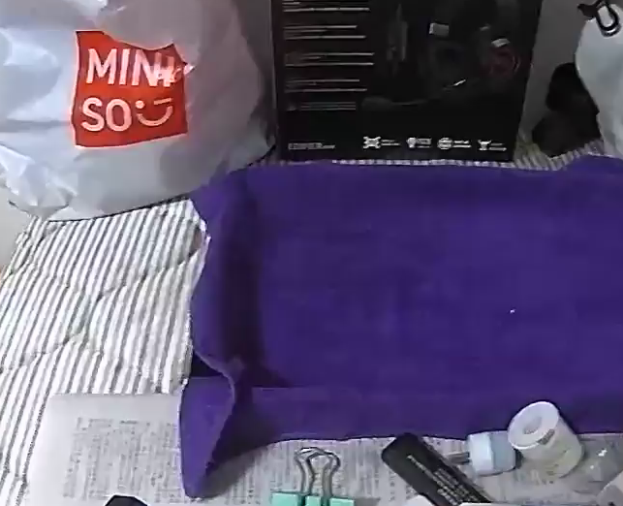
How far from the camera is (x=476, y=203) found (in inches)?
17.36

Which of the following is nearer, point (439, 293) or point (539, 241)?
point (439, 293)

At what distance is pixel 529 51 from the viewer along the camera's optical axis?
0.438 m

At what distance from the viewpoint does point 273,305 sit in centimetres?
39.0

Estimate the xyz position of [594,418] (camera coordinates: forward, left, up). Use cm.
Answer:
(29.5, -15.7, -9.0)

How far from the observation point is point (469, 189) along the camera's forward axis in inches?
17.33

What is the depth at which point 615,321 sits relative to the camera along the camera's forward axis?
14.17 inches

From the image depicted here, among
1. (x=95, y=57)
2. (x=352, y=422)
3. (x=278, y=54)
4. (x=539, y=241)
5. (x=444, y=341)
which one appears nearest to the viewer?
(x=352, y=422)

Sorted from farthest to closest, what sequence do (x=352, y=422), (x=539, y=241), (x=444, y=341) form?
1. (x=539, y=241)
2. (x=444, y=341)
3. (x=352, y=422)

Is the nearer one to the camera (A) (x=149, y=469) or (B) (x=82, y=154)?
(A) (x=149, y=469)

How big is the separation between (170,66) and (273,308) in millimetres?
178

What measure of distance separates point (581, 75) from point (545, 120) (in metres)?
0.061

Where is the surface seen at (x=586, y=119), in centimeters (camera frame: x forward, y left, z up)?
(51.9, -25.8, 13.5)

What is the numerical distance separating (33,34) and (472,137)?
36.6 cm

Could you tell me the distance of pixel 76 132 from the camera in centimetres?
41.2

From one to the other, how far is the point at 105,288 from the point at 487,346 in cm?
27.4

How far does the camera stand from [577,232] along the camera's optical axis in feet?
1.397

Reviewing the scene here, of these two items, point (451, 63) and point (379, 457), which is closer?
point (379, 457)

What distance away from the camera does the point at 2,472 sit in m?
0.313

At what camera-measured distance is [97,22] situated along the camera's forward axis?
0.333 meters

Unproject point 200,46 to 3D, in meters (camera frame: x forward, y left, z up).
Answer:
(0.378, 0.077, 0.138)

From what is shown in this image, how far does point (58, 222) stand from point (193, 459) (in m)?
0.290

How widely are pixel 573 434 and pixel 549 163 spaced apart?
1.015 feet
